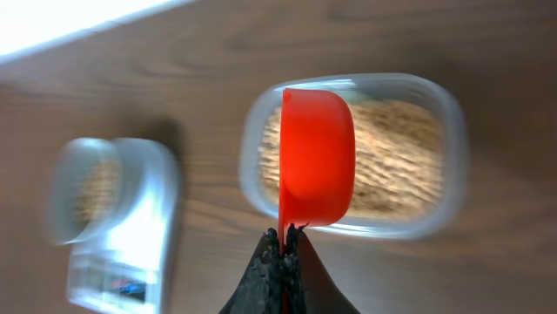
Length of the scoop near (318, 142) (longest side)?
Approx. 5.5 cm.
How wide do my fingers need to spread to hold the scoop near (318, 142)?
Approx. 2.9 cm.
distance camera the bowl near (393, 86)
Approx. 21.3 cm.
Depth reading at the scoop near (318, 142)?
Approx. 10.6 cm.
